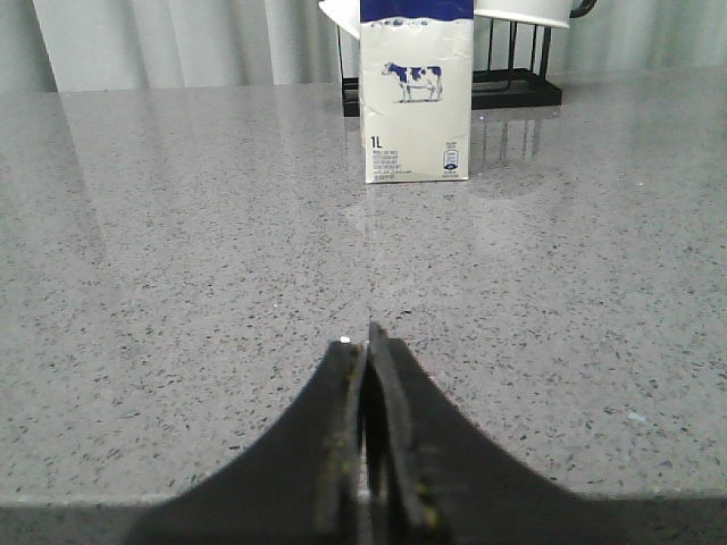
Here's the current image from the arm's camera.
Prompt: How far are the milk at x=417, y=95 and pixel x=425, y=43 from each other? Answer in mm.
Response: Looks like 33 mm.

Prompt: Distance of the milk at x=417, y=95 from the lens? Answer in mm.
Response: 369 mm, roughly.

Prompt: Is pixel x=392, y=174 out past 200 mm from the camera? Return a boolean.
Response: True

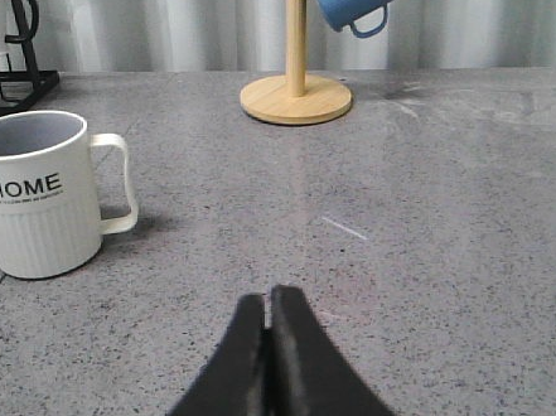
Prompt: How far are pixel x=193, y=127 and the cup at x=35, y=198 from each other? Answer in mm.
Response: Looks like 274 mm.

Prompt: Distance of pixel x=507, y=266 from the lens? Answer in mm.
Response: 425 mm, roughly.

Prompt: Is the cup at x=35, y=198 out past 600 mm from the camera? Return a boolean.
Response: False

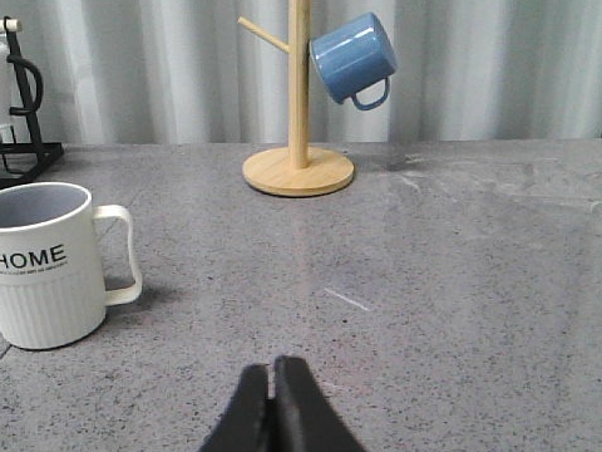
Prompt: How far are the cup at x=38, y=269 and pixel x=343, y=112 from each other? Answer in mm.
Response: Looks like 518 mm.

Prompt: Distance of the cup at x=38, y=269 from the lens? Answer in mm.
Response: 394 mm, roughly.

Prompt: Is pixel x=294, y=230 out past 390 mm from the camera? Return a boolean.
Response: True

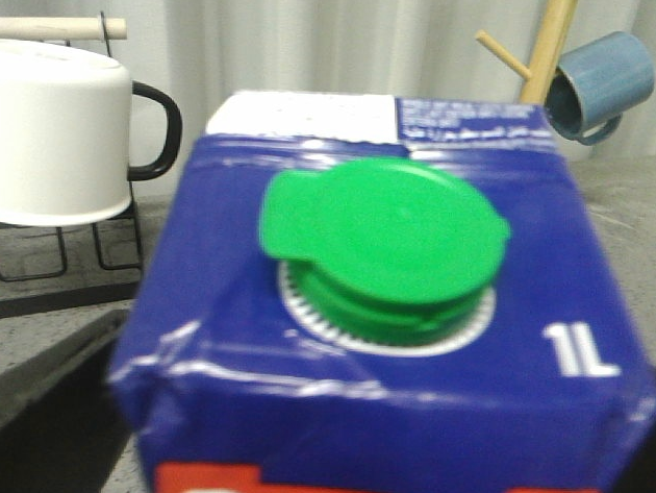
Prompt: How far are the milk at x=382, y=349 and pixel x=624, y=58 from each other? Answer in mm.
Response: Looks like 440 mm.

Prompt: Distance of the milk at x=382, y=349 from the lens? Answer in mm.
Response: 65 mm, roughly.

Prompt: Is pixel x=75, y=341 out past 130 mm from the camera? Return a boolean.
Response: False

